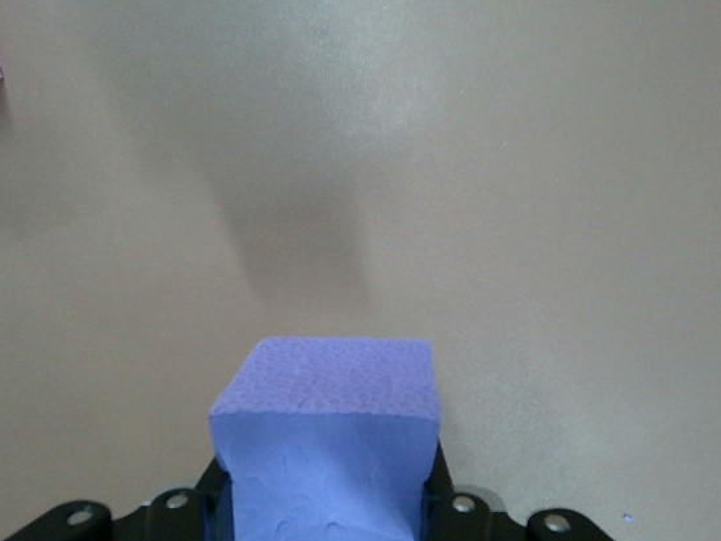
The distance from the camera to the purple cube near 330,461 comes out to 12 cm.
Seen from the camera, pixel 24,166 lies at a depth of 30 cm.
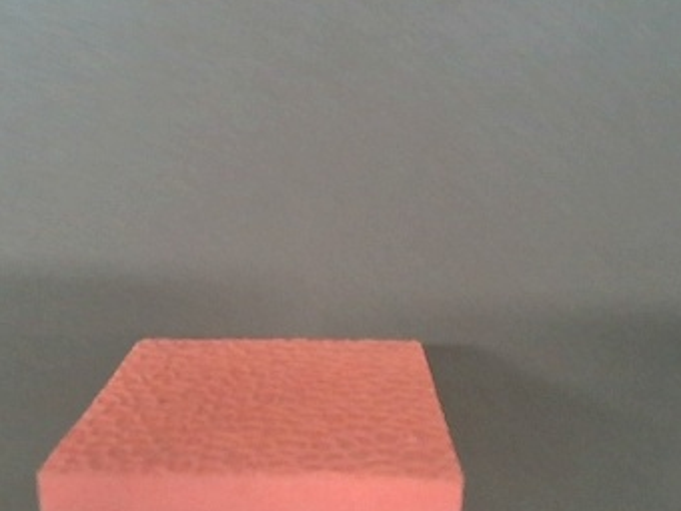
The distance from the camera to pixel 291,307 comes out to 18 cm.
Seen from the camera, pixel 225,341 lies at a depth of 17 cm.
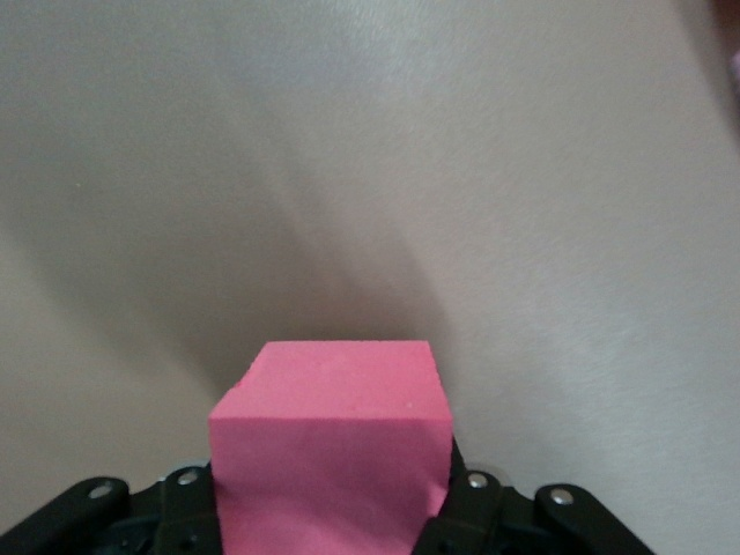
The distance from the camera to pixel 168,306 comes out to 18 cm.
Seen from the camera, the red cube near 330,445 lies at a depth of 11 cm.
